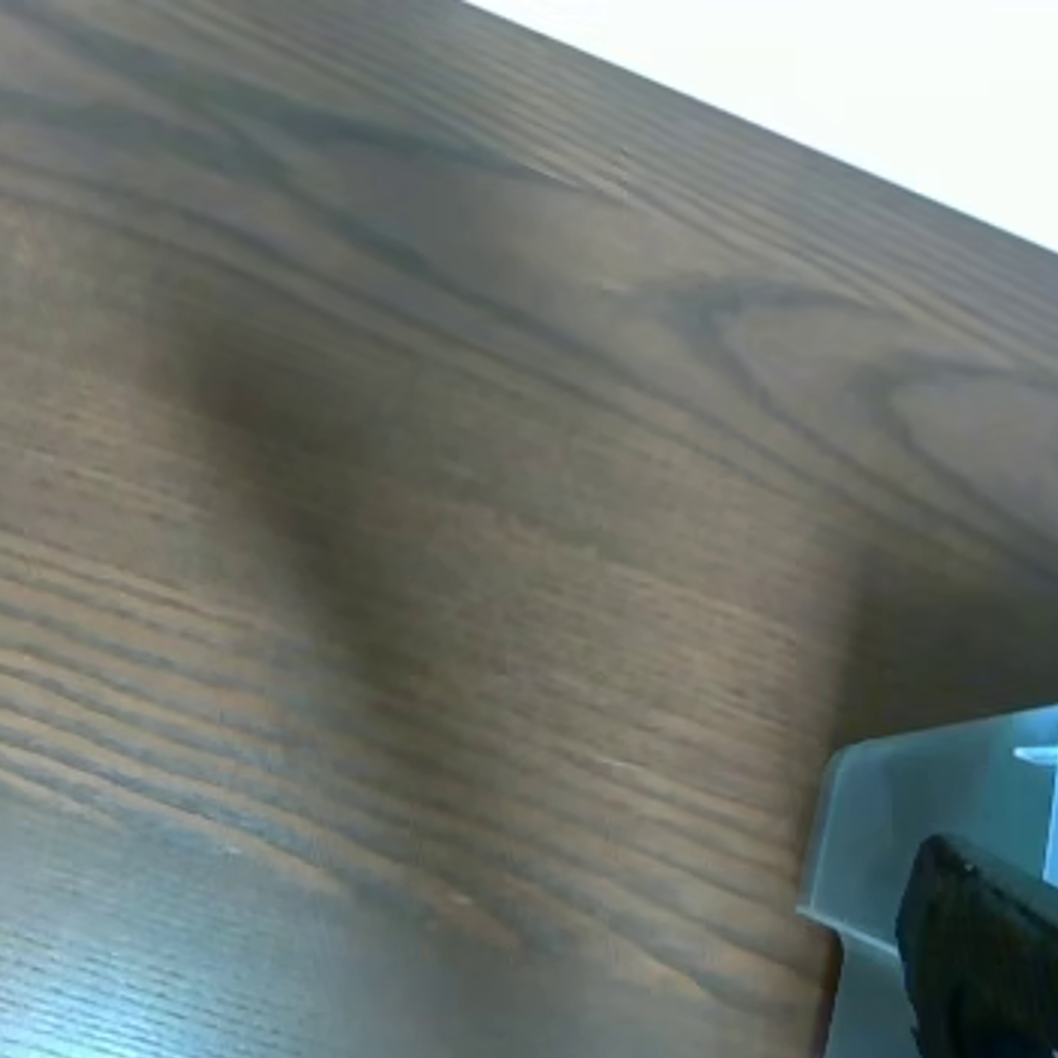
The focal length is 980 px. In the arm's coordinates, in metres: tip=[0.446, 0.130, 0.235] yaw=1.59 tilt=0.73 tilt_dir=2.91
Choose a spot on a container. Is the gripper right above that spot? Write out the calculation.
Container: pixel (1002, 782)
Where the gripper would land: (257, 815)
Gap right in the picture ≈ 0.194 m
Gap up in the picture ≈ 0.012 m
Picture right, in the arm's axes = (cos(yaw), sin(yaw)) = (cos(1.59), sin(1.59)) = (-0.019, 1.000)
Picture up, in the arm's axes = (-sin(yaw), cos(yaw)) = (-1.000, -0.019)
Move = gap right · picture right + gap up · picture up = 0.194 · (-0.019, 1.000) + 0.012 · (-1.000, -0.019) = (-0.016, 0.194) m
Goal = tip + move = (0.446, 0.130) + (-0.016, 0.194) = (0.430, 0.324) m
Distance to move = √((-0.016)² + 0.194²) = 0.195 m
Lined up (within 0.02 m)? 0.195 ≥ 0.02, so no
